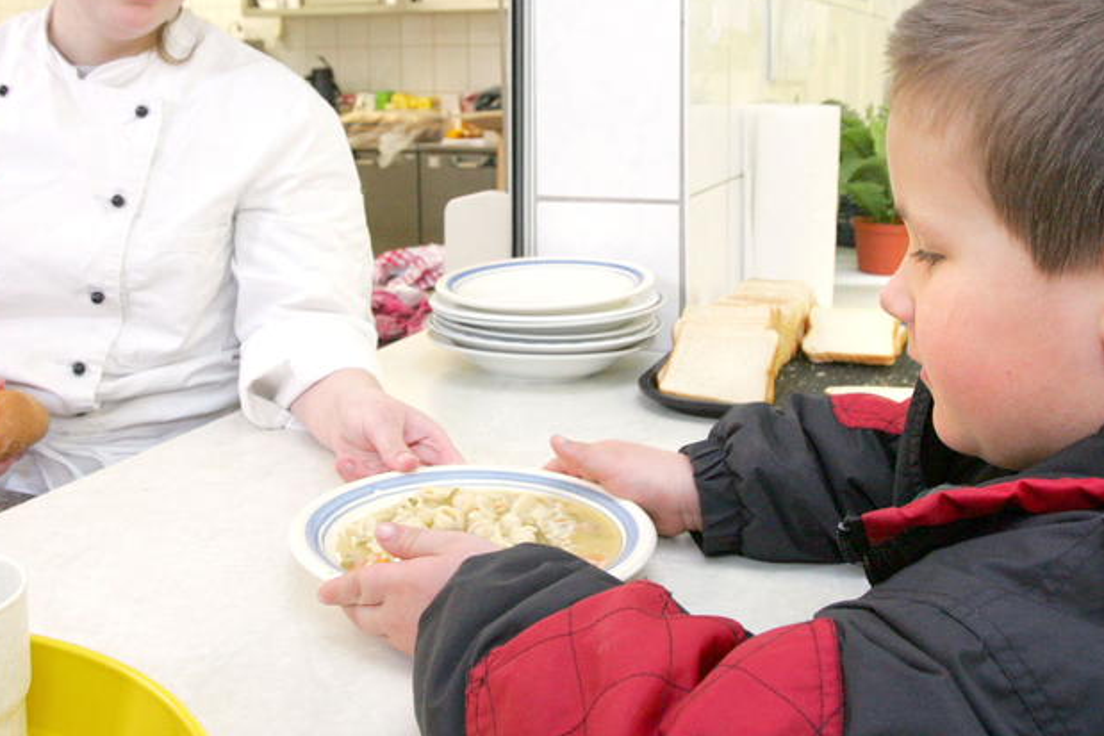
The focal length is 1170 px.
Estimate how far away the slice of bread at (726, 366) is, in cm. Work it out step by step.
Edges: (659, 374), (777, 374)
Physical span ≈ 13.6 cm
Apparent span = 777 - 659 = 118 px
Distance = focal length * physical span / apparent span = 1170 * 13.6 / 118 = 134.8 cm
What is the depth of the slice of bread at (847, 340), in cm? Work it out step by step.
Edges: (802, 338), (906, 340)
Physical span ≈ 13.4 cm
Apparent span = sqrt((906 - 802)^2 + (340 - 338)^2) = 104 px
Distance = focal length * physical span / apparent span = 1170 * 13.4 / 104 = 150.8 cm
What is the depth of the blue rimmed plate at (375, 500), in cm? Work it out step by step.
Edges: (292, 527), (655, 529)
Physical span ≈ 29.4 cm
Apparent span = sqrt((655 - 292)^2 + (529 - 527)^2) = 363 px
Distance = focal length * physical span / apparent span = 1170 * 29.4 / 363 = 94.8 cm
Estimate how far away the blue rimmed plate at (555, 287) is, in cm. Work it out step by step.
Edges: (437, 285), (653, 285)
Physical span ≈ 29.0 cm
Apparent span = 653 - 437 = 216 px
Distance = focal length * physical span / apparent span = 1170 * 29.0 / 216 = 157.1 cm
